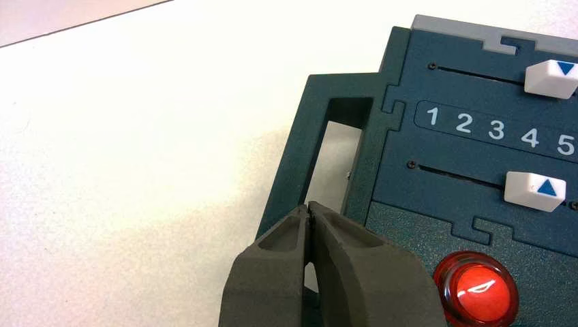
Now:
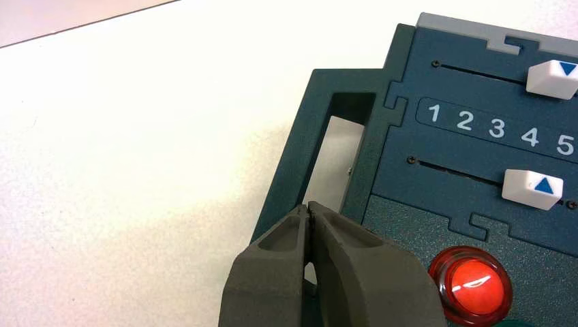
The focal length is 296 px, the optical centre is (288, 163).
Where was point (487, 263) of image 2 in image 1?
[492, 268]
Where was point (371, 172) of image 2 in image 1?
[370, 175]
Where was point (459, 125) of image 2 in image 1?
[458, 128]
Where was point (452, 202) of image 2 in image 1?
[452, 205]
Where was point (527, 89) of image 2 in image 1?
[526, 89]
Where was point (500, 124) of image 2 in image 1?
[500, 125]
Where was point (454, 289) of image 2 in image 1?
[459, 295]
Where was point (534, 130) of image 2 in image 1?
[533, 131]
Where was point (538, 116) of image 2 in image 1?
[538, 116]
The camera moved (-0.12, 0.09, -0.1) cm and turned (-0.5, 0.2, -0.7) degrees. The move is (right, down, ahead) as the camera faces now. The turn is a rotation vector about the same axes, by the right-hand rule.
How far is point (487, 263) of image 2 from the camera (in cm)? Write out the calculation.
In image 1: (492, 268)
Lens distortion: small
Without the rotation = (492, 268) rotated by (0.5, -0.2, 0.7) degrees = (489, 267)
Shift in y = 267 − 263 = 4 px, too small to triangulate
Depth ≈ 12.4 cm
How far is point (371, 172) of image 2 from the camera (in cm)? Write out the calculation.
In image 1: (370, 175)
Lens distortion: small
Without the rotation = (370, 175) rotated by (0.5, -0.2, 0.7) degrees = (369, 173)
Shift in x = 369 − 371 = -2 px, too small to triangulate
Depth ≈ 14.4 cm
